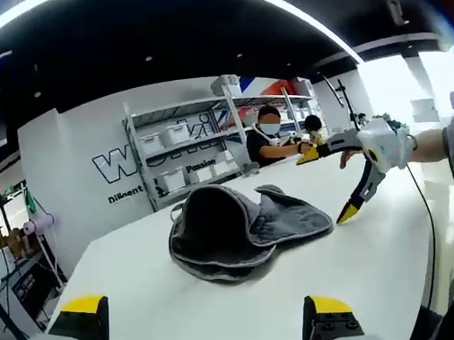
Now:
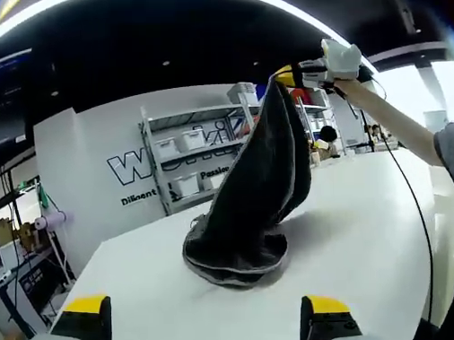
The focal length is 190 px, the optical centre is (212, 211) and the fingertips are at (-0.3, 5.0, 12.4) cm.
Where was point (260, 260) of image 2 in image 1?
[248, 254]
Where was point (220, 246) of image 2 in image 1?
[205, 241]
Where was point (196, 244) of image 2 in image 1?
[181, 240]
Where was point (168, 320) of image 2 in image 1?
[159, 319]
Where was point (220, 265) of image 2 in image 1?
[207, 259]
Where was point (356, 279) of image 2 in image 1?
[350, 271]
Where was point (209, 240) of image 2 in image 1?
[193, 236]
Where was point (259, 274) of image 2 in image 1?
[249, 268]
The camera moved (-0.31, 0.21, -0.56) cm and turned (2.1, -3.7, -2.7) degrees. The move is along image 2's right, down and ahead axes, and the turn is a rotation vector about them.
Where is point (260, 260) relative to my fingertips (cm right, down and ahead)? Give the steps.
Same point in image 1: (248, 254)
Lens distortion: small
With the camera's turn undone = (248, 254) rotated by (-2.1, 3.7, 2.7) degrees = (259, 264)
Shift in y = 264 - 260 = 4 px, too small to triangulate
Estimated depth ≈ 29.6 cm
Right of the camera ≈ 7.9 cm
Down from the camera ≈ 8.1 cm
From the fingertips = (right, down, depth) - fingertips = (7.9, 8.1, 29.6) - (-0.3, 5.0, 12.4) = (8.2, 3.1, 17.2) cm
Between the fingers? no
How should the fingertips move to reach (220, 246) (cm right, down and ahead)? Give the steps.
Same point in image 1: (205, 241)
Lens distortion: small
With the camera's turn undone = (205, 241) rotated by (-2.1, 3.7, 2.7) degrees = (216, 248)
Shift in x = 216 - 220 = -4 px, too small to triangulate
Estimated depth ≈ 37.0 cm
Right of the camera = (x - centre x) × depth / focal length = (220 - 212) × 37.0 / 190 = 1.6 cm
Down from the camera = (y - centre y) × depth / focal length = (246 - 211) × 37.0 / 190 = 6.8 cm
From the fingertips = (right, down, depth) - fingertips = (1.6, 6.8, 37.0) - (-0.3, 5.0, 12.4) = (1.9, 1.8, 24.6) cm
Between the fingers? no
